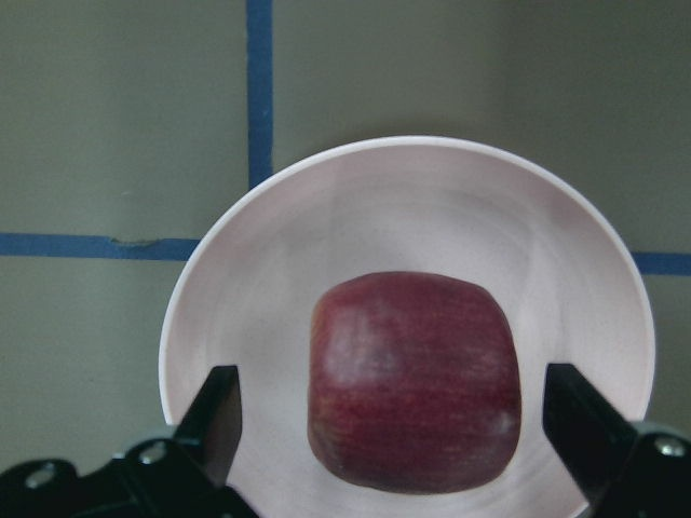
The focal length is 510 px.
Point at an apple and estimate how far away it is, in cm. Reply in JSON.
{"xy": [414, 398], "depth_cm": 14.2}
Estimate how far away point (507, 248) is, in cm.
20.6
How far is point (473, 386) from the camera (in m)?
0.143
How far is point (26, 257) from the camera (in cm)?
21.6
